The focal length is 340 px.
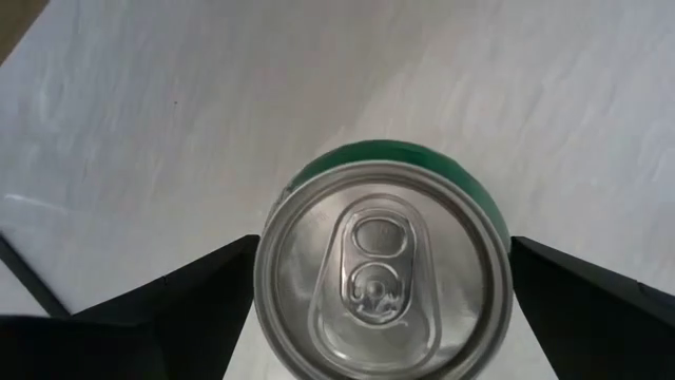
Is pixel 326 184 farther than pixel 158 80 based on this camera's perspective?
No

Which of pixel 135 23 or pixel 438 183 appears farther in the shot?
pixel 135 23

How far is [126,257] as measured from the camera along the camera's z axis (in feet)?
0.731

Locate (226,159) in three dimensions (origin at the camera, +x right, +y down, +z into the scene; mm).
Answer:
(-70, -21, 210)

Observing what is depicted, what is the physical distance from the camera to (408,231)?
0.294 ft

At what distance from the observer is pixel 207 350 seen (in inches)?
3.07

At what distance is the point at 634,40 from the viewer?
175 millimetres

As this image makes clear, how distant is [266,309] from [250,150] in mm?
133

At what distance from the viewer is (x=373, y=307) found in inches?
3.58

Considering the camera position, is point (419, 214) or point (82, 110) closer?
point (419, 214)

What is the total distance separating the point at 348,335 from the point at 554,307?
52 millimetres

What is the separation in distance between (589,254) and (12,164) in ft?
1.205

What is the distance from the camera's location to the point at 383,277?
0.091 m

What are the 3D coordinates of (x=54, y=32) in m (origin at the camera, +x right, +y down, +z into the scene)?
(-0.188, -0.106, 0.221)

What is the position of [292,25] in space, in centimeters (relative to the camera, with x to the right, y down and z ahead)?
(-2.8, -9.8, 19.9)

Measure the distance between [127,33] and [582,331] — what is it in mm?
269

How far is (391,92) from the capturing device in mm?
193

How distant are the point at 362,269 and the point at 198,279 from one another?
0.133 feet

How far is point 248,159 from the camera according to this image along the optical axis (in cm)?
20.8

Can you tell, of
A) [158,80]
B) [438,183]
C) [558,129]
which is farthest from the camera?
[158,80]

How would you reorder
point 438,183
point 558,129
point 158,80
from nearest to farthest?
point 438,183
point 558,129
point 158,80

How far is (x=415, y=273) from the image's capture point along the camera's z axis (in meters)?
0.090

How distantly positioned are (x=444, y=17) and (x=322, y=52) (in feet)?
0.231
